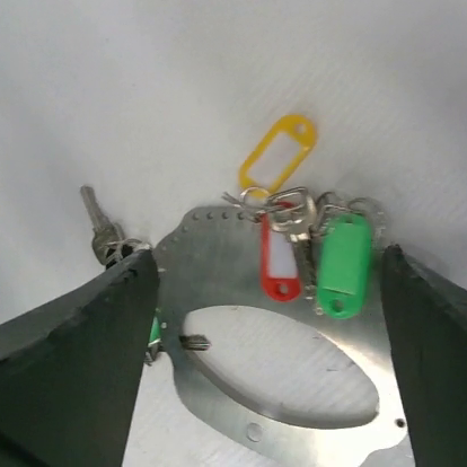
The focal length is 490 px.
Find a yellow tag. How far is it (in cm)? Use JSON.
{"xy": [287, 144], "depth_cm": 24.8}
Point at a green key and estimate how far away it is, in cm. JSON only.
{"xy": [343, 266], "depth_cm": 22.8}
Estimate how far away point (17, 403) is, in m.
0.066
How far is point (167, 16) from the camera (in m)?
0.284
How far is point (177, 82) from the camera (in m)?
0.279
